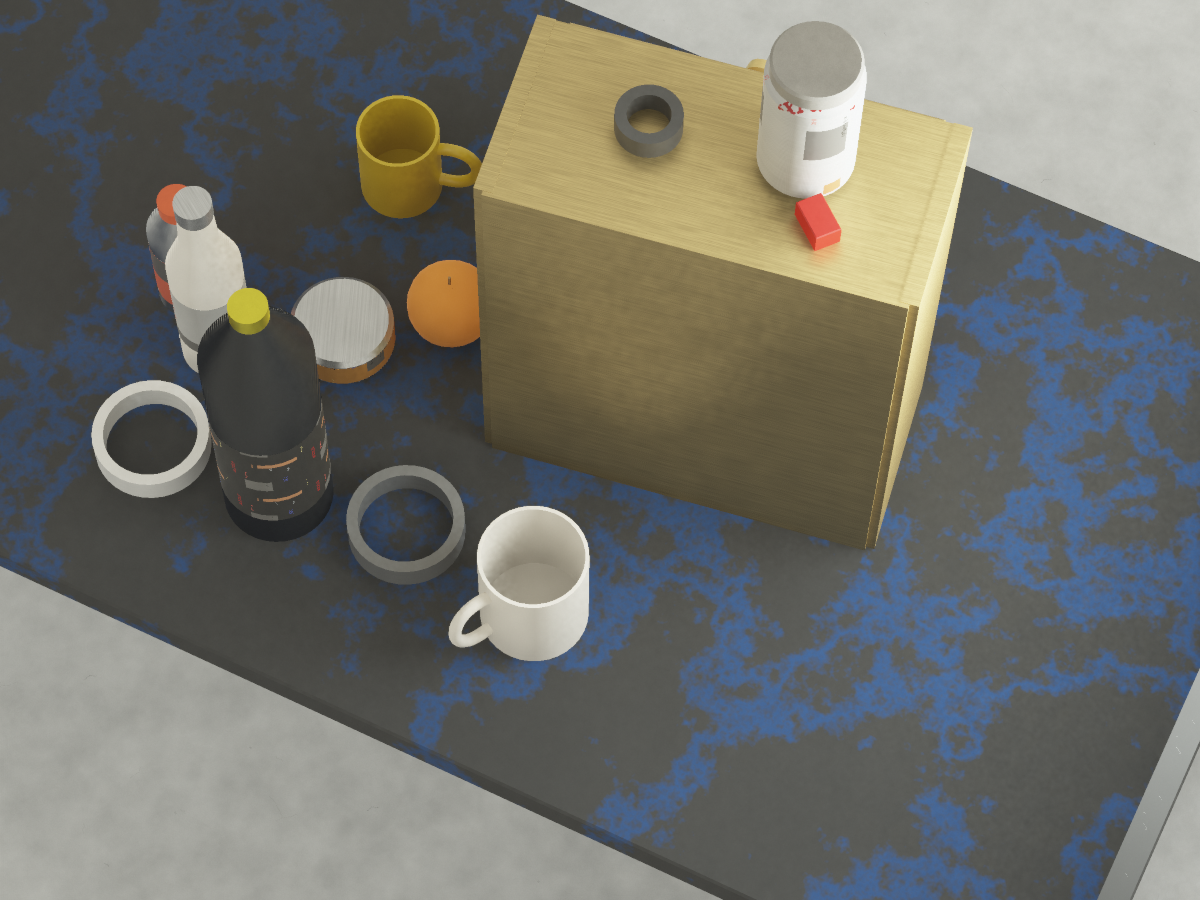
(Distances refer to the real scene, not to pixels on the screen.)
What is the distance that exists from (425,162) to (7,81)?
38.9cm

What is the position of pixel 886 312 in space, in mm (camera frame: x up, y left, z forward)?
(96, -201, 2473)

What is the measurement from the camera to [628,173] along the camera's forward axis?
2506mm

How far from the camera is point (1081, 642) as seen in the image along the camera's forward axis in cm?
278.5

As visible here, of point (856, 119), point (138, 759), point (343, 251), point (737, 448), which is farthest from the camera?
point (138, 759)

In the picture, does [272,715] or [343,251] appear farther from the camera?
[272,715]

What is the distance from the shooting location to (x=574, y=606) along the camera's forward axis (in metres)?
2.714

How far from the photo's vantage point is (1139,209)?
3.888m

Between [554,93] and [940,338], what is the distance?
0.512 m

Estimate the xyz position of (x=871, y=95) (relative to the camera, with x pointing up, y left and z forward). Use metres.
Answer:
(0.397, -0.304, 3.951)

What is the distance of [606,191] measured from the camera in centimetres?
249.9

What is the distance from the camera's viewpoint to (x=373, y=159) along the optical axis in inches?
113.37

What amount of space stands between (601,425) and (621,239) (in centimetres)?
29.8

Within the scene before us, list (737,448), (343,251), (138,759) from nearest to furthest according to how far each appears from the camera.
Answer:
1. (737,448)
2. (343,251)
3. (138,759)

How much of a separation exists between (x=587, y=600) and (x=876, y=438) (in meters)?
0.272

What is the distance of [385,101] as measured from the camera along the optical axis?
2906 millimetres

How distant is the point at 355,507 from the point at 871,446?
16.85 inches

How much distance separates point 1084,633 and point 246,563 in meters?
0.667

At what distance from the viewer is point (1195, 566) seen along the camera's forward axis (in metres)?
2.815

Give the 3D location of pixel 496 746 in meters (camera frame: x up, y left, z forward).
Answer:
(-0.230, 0.080, 2.742)

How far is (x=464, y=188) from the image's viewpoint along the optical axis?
296.5cm

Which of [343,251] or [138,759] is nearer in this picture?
[343,251]
